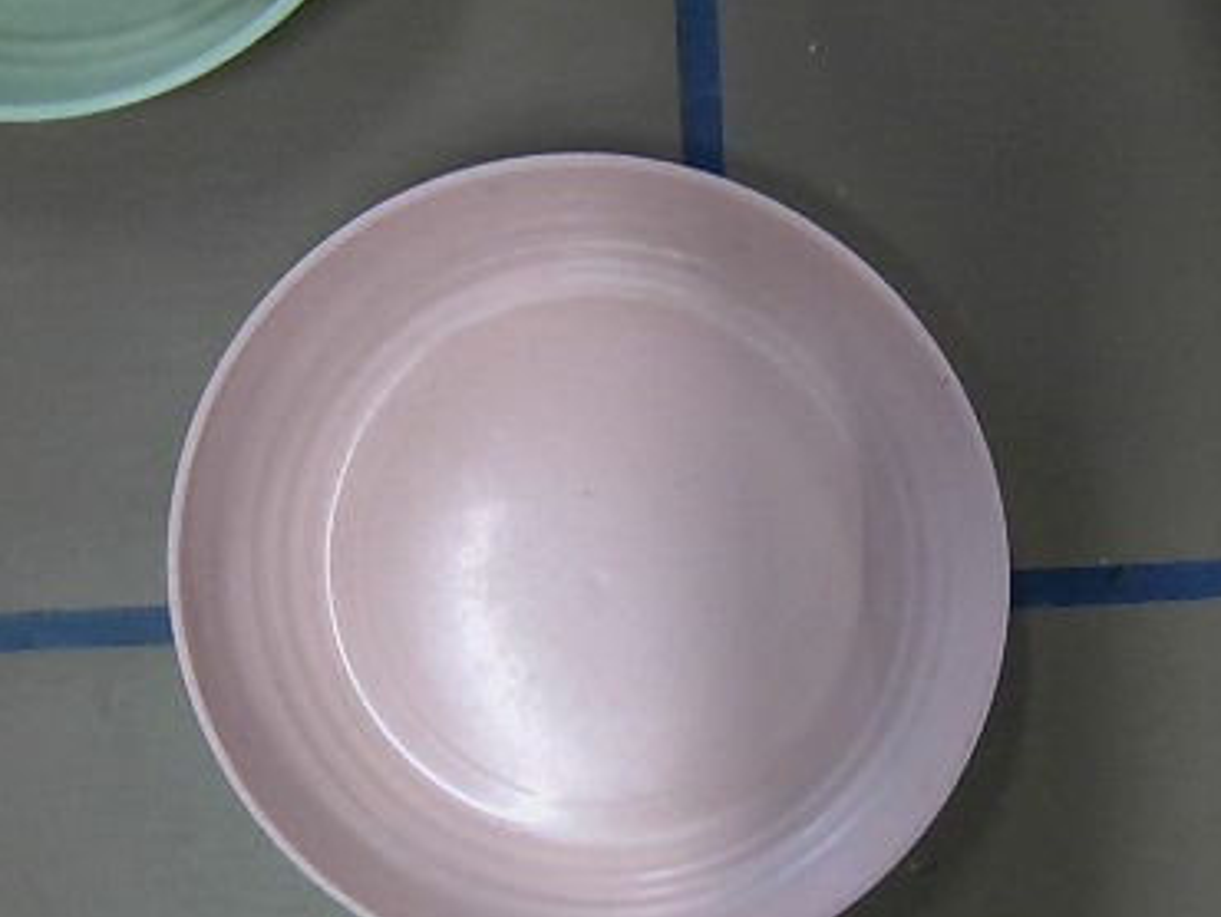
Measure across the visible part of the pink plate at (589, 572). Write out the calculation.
Physical size ≈ 20.6 cm
Edge pixels: (169, 570), (1008, 570)
Size in pixels = 1008 - 169 = 839 px
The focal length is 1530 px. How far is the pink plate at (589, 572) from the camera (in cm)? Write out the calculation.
Depth = focal length × physical size / size in pixels = 1530 × 20.6 / 839 = 37.6 cm
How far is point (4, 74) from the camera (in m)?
0.344
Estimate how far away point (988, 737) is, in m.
0.389
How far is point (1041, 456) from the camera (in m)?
0.373
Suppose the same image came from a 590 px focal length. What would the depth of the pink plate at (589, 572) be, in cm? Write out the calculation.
Depth = focal length × physical size / size in pixels = 590 × 20.6 / 839 = 14.5 cm
